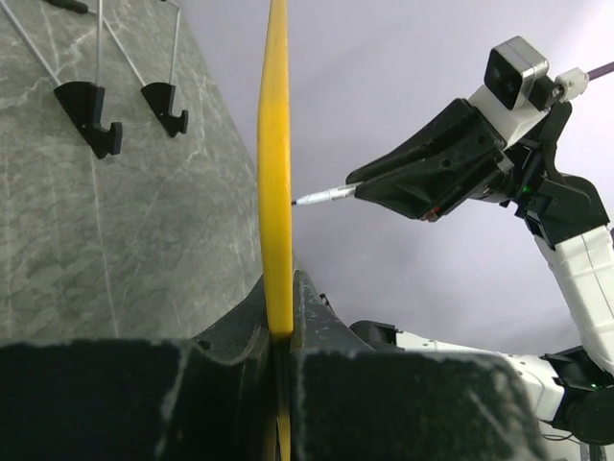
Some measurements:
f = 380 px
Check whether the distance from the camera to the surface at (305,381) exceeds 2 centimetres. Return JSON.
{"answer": true}
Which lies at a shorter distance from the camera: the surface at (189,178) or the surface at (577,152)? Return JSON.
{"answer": "surface at (189,178)"}
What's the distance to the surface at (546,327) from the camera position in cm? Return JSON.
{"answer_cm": 72.6}
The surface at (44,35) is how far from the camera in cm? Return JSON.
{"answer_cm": 36.3}
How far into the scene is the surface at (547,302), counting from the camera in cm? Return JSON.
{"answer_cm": 71.7}
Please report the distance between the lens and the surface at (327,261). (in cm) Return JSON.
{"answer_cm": 79.8}
